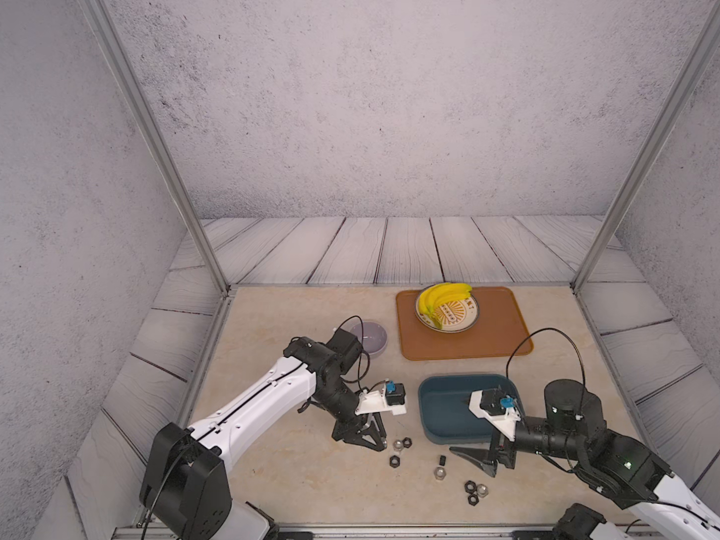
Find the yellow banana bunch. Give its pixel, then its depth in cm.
(430, 297), 111.7 cm
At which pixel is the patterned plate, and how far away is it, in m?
(449, 308), 1.163 m
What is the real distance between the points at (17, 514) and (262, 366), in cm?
55.3
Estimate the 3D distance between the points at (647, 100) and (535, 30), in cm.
32.2
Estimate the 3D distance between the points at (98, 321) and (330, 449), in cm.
54.9
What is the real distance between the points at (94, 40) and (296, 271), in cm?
70.1
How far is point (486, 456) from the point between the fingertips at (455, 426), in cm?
9.8
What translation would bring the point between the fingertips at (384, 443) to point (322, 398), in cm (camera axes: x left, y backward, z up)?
10.8, 7.0, 10.4
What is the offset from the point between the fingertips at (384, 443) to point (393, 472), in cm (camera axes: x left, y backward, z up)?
-2.2, -13.1, -11.1
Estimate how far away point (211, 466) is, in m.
0.415
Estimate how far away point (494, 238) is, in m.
1.139
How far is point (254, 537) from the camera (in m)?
0.616
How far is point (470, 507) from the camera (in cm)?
80.5
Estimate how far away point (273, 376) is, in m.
0.536
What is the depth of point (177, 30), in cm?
74.7
